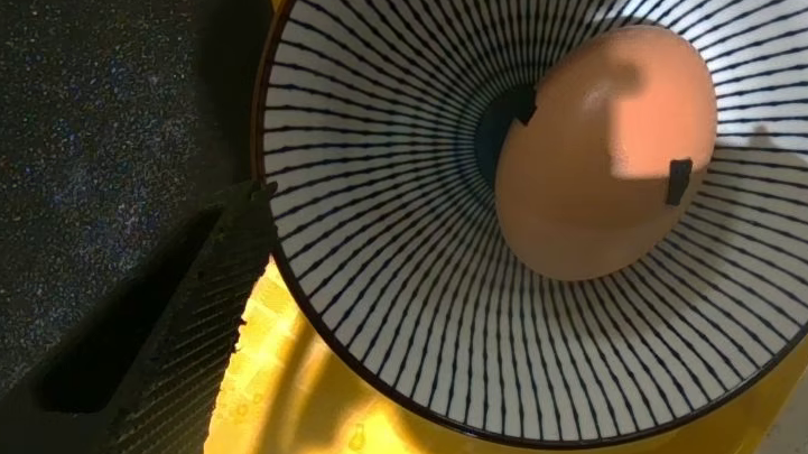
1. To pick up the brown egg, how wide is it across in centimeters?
4 cm
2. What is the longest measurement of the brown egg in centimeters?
6 cm
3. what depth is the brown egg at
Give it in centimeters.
14 cm
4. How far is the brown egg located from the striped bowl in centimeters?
5 cm
